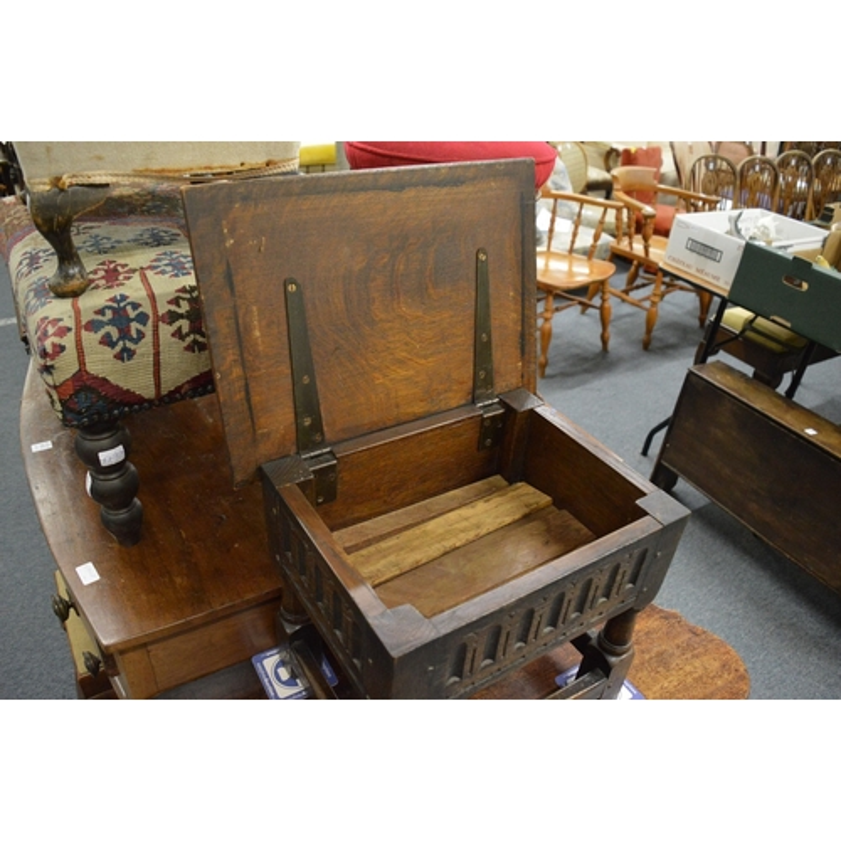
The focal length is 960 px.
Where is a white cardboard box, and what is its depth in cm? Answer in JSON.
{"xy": [727, 248], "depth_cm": 222.3}
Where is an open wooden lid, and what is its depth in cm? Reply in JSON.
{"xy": [362, 295], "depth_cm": 122.9}
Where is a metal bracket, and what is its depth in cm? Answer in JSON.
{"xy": [308, 399], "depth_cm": 120.5}
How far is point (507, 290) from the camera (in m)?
1.35
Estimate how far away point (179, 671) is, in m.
1.41
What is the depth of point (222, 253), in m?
1.10
